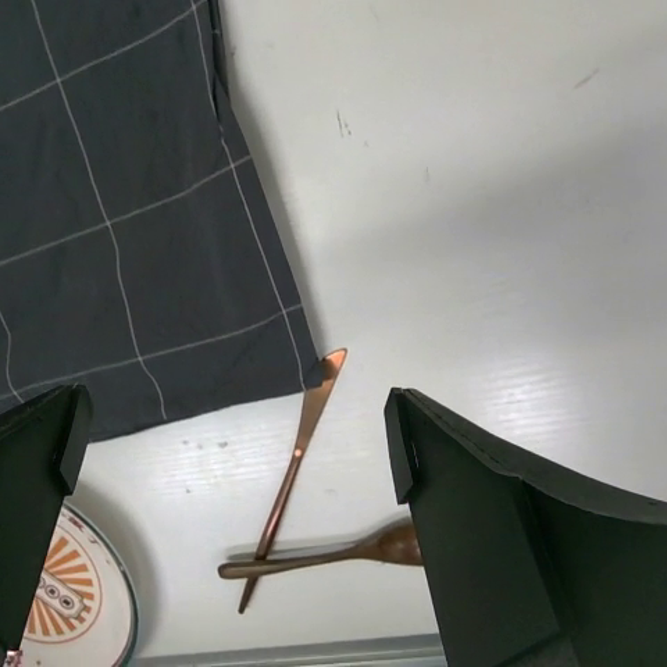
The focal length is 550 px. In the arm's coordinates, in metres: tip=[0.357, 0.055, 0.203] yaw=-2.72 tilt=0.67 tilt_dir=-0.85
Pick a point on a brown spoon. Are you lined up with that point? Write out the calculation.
Brown spoon: at (342, 553)
Spot straight below the gripper: (321, 291)
Error right in the image ≈ 0.019 m
Error up in the image ≈ -0.175 m
Image right, in the arm's axes = (cos(yaw), sin(yaw)) = (cos(-2.72), sin(-2.72)) = (-0.912, -0.409)
Image up, in the arm's axes = (-sin(yaw), cos(yaw)) = (0.409, -0.912)
Move = error right × image right + error up × image up = 0.019 × (-0.912, -0.409) + (-0.175) × (0.409, -0.912) = (-0.089, 0.152) m
Goal = tip + move = (0.357, 0.055) + (-0.089, 0.152) = (0.268, 0.207) m
Distance to move = √((-0.089)² + 0.152²) = 0.176 m
Lined up (within 0.02 m)? 0.176 ≥ 0.02, so no
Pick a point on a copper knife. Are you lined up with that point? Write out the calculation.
Copper knife: at (293, 466)
Spot straight below the gripper: (321, 291)
Error right in the image ≈ -0.015 m
Error up in the image ≈ -0.117 m
Image right, in the arm's axes = (cos(yaw), sin(yaw)) = (cos(-2.72), sin(-2.72)) = (-0.912, -0.409)
Image up, in the arm's axes = (-sin(yaw), cos(yaw)) = (0.409, -0.912)
Move = error right × image right + error up × image up = -0.015 × (-0.912, -0.409) + (-0.117) × (0.409, -0.912) = (-0.034, 0.113) m
Goal = tip + move = (0.357, 0.055) + (-0.034, 0.113) = (0.323, 0.168) m
Distance to move = √((-0.034)² + 0.113²) = 0.118 m
Lined up (within 0.02 m)? 0.118 ≥ 0.02, so no
